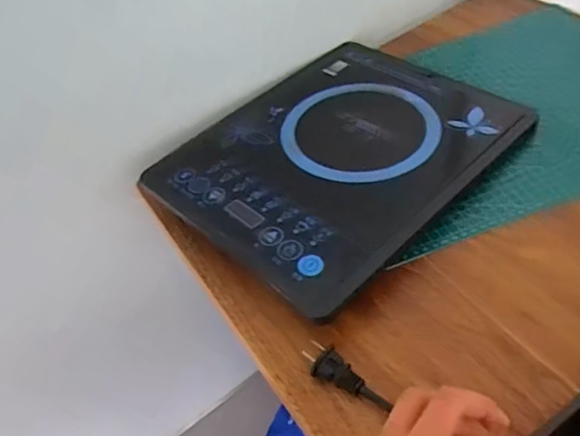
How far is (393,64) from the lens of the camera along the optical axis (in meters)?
0.676

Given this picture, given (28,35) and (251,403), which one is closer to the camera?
(28,35)

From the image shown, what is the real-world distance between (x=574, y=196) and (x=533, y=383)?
0.203 m

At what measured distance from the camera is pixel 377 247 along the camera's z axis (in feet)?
1.550

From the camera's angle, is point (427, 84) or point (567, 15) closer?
point (427, 84)

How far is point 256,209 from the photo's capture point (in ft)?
1.684

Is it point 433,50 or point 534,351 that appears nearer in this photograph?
point 534,351

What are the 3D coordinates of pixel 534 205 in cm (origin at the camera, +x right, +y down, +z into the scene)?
(23.4, -1.2, 51.2)

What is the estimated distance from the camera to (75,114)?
2.296 ft

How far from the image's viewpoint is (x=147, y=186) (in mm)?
577

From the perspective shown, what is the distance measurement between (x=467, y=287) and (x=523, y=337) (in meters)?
0.061

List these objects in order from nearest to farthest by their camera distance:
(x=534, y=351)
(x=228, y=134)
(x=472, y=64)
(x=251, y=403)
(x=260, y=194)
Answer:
(x=534, y=351) < (x=260, y=194) < (x=228, y=134) < (x=472, y=64) < (x=251, y=403)

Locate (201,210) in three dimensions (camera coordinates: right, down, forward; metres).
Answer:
(-0.087, -0.008, 0.527)

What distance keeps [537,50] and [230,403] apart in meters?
0.898

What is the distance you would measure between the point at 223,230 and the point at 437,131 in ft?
0.816

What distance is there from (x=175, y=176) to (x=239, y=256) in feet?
0.425

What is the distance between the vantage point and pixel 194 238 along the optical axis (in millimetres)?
533

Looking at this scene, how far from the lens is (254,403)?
1.130 meters

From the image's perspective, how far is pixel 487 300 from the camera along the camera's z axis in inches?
17.79

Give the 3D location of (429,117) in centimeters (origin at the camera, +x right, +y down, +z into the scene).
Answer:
(15.2, -10.9, 58.3)

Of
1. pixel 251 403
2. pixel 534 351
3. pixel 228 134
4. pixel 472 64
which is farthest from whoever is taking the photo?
pixel 251 403

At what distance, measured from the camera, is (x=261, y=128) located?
0.600 m

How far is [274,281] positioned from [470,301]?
6.59 inches
